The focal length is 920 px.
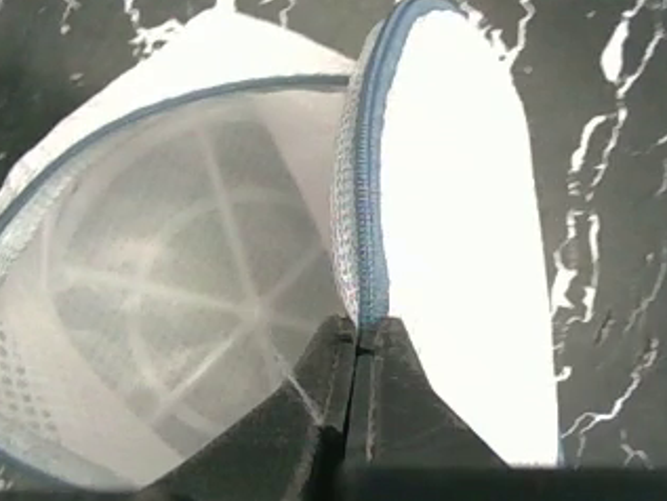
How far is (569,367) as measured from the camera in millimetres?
361

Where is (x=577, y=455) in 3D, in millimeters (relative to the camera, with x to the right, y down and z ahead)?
(98, 82, 358)

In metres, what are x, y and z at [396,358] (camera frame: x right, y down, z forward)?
(0.009, 0.014, 0.121)

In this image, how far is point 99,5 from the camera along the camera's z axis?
0.34m

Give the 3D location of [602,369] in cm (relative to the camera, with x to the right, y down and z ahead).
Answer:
(10.9, 4.8, 36.2)

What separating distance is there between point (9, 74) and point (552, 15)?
210mm

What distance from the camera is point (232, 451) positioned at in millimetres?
90

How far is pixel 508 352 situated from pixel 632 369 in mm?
230

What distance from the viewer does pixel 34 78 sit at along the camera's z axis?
1.100ft

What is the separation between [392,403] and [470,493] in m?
0.07

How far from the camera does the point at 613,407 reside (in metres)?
0.36

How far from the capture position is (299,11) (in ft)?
1.15

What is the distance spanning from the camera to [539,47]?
1.198 ft

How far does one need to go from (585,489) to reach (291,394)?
7.7cm

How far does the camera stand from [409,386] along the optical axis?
4.29 inches

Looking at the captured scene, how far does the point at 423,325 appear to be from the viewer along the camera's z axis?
0.15 m
